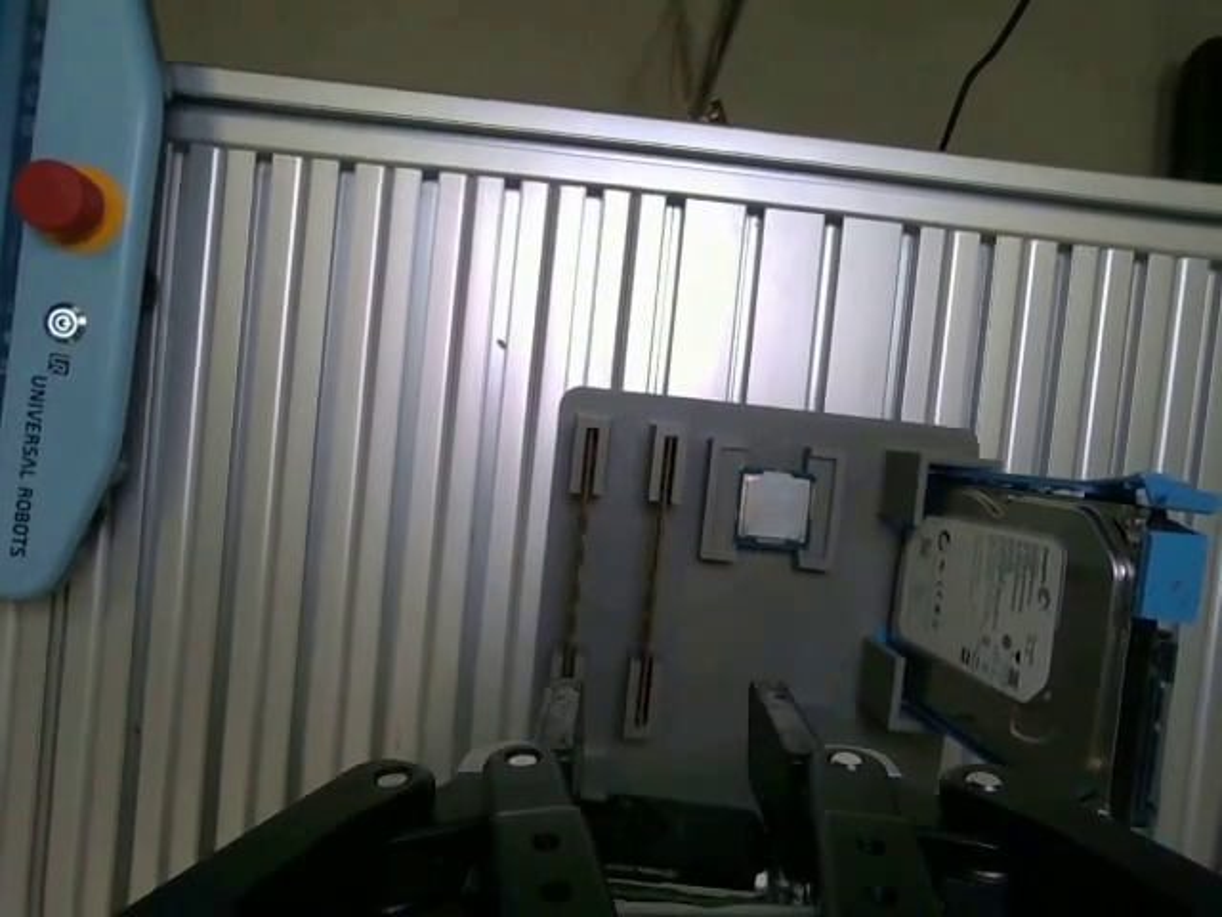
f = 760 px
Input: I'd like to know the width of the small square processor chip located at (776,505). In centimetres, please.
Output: It measures about 3.3 centimetres.
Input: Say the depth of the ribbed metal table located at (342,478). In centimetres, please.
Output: I'd say 36.5 centimetres.
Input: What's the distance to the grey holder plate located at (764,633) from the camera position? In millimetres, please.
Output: Estimated at 368 millimetres.
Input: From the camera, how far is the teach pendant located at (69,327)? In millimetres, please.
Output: Maybe 320 millimetres.
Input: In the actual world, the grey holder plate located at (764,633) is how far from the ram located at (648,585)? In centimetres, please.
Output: I'd say 6.2 centimetres.
